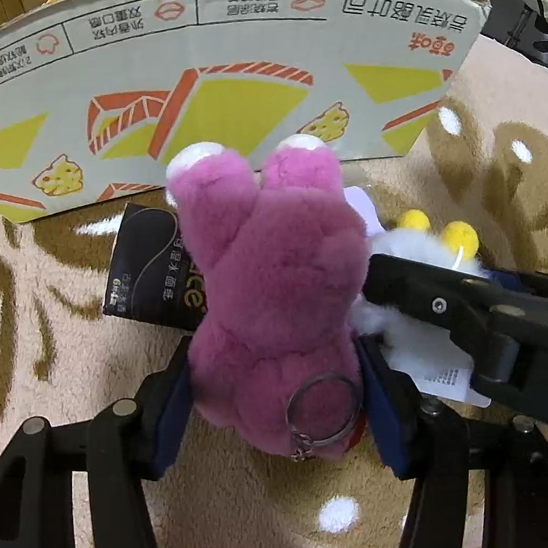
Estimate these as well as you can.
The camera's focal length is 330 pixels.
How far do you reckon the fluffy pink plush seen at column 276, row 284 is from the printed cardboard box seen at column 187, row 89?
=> roughly 3.0 in
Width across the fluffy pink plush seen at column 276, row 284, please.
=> roughly 1.8 in
